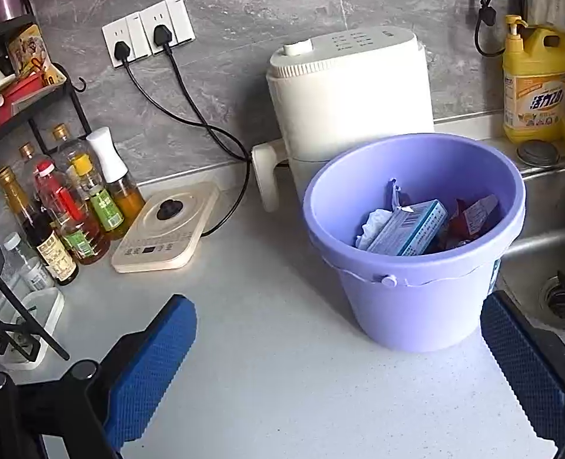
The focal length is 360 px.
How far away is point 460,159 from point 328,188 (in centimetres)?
14.0

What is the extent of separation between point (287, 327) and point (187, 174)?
42.9 centimetres

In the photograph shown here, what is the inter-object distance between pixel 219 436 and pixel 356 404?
0.480 ft

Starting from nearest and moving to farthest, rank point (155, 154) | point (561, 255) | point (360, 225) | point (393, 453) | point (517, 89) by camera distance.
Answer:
point (393, 453)
point (360, 225)
point (517, 89)
point (561, 255)
point (155, 154)

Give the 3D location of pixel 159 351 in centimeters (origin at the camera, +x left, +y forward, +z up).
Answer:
(3.5, 9.2, -3.4)

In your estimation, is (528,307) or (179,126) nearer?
(528,307)

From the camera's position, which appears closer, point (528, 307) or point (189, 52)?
point (528, 307)

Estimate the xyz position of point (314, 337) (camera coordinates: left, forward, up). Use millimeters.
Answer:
(-34, 401, -123)

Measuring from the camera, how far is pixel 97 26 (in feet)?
1.772

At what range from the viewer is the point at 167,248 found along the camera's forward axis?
572 millimetres

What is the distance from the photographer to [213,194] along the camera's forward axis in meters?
0.671

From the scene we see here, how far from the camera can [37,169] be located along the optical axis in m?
0.553

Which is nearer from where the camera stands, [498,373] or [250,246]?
[498,373]

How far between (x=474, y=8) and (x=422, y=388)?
0.593 meters

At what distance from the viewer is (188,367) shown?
41.4 centimetres

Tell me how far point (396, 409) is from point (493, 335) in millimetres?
255

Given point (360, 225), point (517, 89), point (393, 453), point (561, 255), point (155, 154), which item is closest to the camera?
point (393, 453)

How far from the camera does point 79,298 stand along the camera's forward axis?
0.582 m

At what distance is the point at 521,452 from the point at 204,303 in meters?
0.422

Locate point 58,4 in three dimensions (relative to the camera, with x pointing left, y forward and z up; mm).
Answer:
(467, 509, 414)

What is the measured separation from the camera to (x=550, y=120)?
498 mm

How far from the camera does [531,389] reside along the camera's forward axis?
68 mm

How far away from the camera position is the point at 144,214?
0.688 meters
